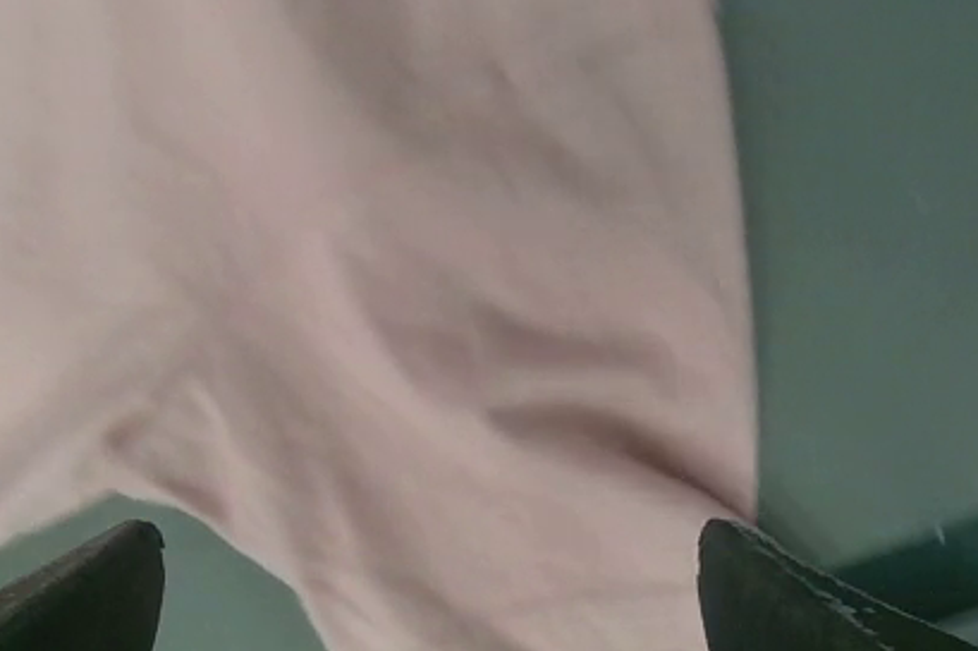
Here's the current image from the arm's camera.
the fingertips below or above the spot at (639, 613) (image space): Above.
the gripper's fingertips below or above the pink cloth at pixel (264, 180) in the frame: Below.
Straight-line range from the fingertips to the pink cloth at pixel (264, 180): 141 mm.
